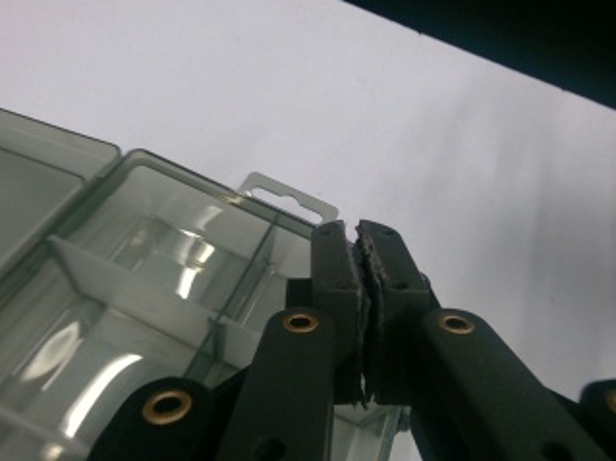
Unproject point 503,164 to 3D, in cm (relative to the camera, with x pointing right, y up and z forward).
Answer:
(12.7, 4.3, 27.1)

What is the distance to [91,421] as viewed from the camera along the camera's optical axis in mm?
151

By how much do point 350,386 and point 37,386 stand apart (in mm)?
133

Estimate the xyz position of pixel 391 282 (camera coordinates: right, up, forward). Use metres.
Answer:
(0.016, -0.010, 0.080)

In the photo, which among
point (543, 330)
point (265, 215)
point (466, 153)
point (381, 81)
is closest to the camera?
point (265, 215)

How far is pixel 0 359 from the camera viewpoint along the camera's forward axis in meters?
0.154

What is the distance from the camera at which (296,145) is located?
247 millimetres

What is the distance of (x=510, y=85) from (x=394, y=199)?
0.169 m

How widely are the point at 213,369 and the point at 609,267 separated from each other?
226mm

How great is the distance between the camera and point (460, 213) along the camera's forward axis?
0.240 m

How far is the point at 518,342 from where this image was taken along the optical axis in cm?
20.0

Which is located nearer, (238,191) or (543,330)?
(238,191)

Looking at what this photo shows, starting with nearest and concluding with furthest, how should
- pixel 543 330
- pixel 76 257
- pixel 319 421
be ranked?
1. pixel 319 421
2. pixel 76 257
3. pixel 543 330

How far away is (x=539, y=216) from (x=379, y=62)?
157 millimetres

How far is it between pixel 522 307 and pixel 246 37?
248 mm

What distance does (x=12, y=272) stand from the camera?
13.7 cm

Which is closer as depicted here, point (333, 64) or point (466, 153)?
point (466, 153)

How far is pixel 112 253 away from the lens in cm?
18.5

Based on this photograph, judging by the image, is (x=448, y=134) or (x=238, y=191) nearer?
(x=238, y=191)

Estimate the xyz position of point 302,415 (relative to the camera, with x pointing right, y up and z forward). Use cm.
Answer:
(-0.1, -2.3, 5.2)

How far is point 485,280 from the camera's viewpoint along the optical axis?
217 millimetres

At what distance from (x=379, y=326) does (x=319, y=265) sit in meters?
0.017

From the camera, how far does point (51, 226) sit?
14.6 cm
